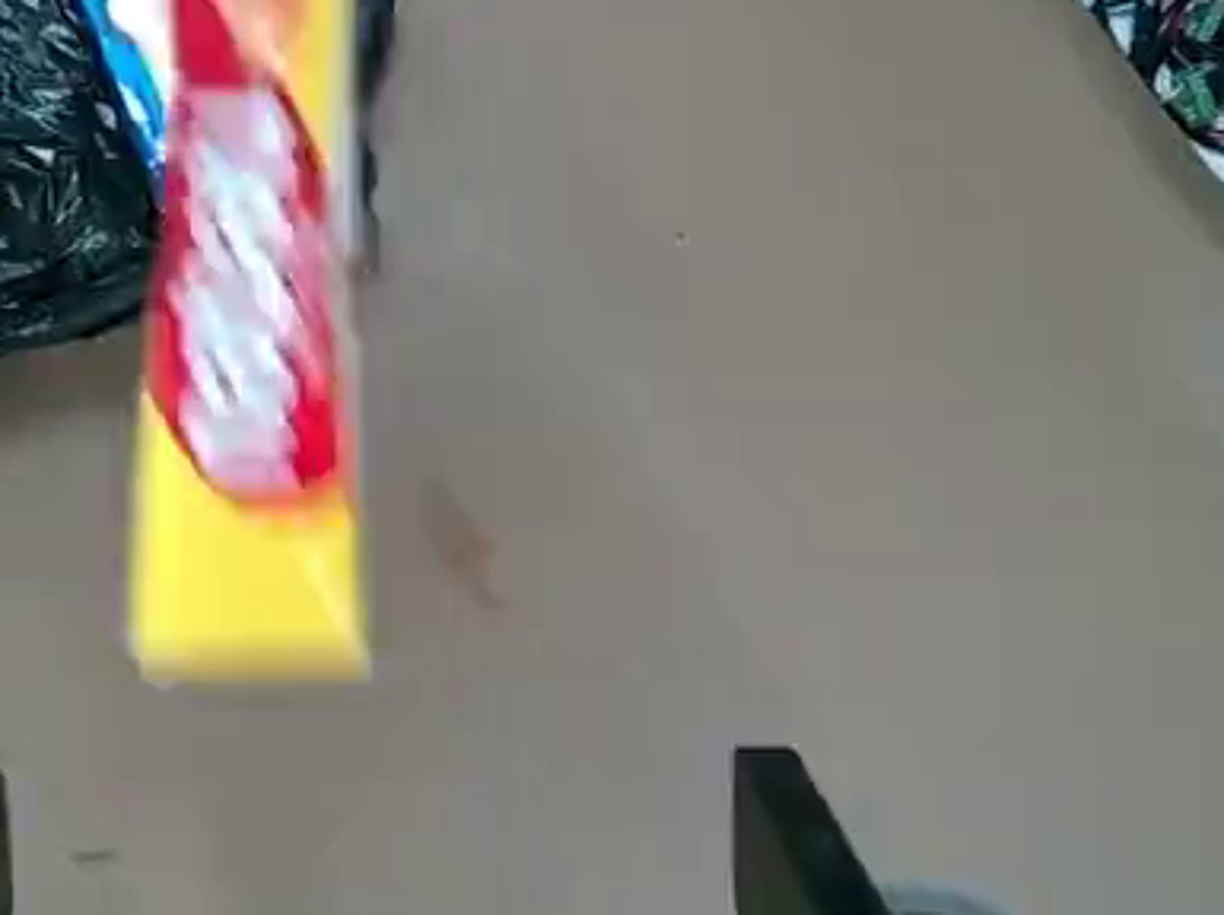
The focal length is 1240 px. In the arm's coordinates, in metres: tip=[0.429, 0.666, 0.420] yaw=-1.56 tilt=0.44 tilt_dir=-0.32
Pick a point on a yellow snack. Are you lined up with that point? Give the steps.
Yellow snack: at (243, 592)
Spot straight below the gripper: (299, 721)
Offset right in the picture ≈ -0.019 m
Offset up in the picture ≈ 0.024 m
Picture right, in the arm's axes = (cos(yaw), sin(yaw)) = (cos(-1.56), sin(-1.56)) = (0.011, -1.000)
Picture up, in the arm's axes = (-sin(yaw), cos(yaw)) = (1.000, 0.011)
Move = offset right × picture right + offset up × picture up = -0.019 × (0.011, -1.000) + 0.024 × (1.000, 0.011) = (0.024, 0.019) m
New position = tip + move = (0.429, 0.666) + (0.024, 0.019) = (0.453, 0.685) m
Distance to move = √(0.024² + 0.019²) = 0.031 m
Lined up (within 0.02 m)? 0.031 ≥ 0.02, so no
